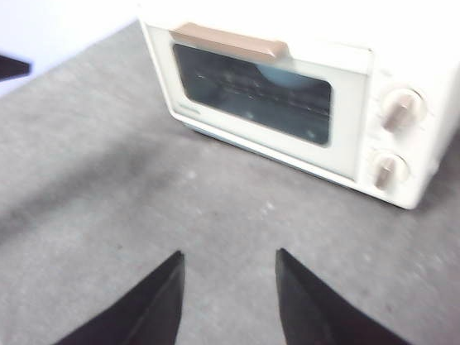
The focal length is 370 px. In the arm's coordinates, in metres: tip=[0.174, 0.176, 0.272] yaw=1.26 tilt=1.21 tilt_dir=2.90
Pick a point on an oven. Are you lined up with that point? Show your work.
Oven: pixel (288, 99)
Going straight down, the gripper lands: below the picture
Error right in the picture ≈ 0.044 m
Error up in the picture ≈ 0.287 m
Picture right, in the arm's axes = (cos(yaw), sin(yaw)) = (cos(1.26), sin(1.26)) = (0.306, 0.952)
Picture up, in the arm's axes = (-sin(yaw), cos(yaw)) = (-0.952, 0.306)
Move = error right * picture right + error up * picture up = 0.044 * (0.306, 0.952) + 0.287 * (-0.952, 0.306) = (-0.260, 0.130) m
Target = tip + move = (0.174, 0.176) + (-0.260, 0.130) = (-0.086, 0.306) m
Length of the move = sqrt((-0.260)^2 + 0.130^2) = 0.291 m
Lined up (within 0.02 m)? 0.291 >= 0.02, so no
